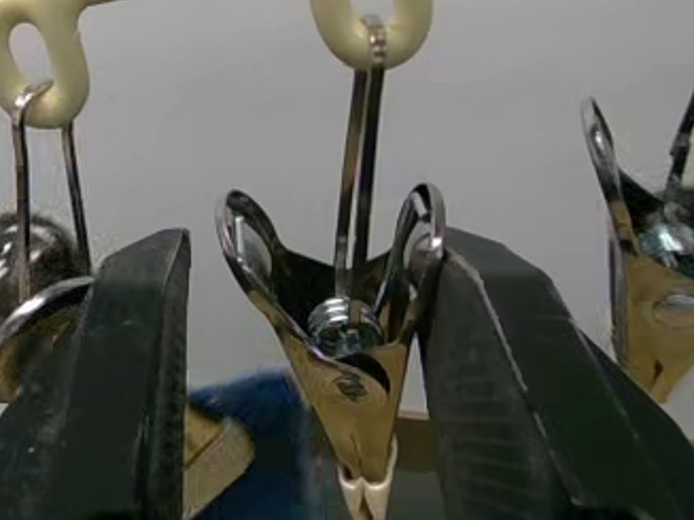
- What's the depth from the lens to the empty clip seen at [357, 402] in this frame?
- Its depth is about 4.6 in.
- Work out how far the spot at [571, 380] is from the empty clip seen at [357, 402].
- Roughly 1.8 in.
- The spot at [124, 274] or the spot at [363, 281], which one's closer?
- I'd say the spot at [124, 274].
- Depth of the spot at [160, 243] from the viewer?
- I'd estimate 3.6 in.
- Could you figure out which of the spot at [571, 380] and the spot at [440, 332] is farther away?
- My answer is the spot at [440, 332].
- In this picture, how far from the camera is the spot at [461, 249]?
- 3.7 in, roughly.
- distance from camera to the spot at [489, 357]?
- Roughly 3.2 in.
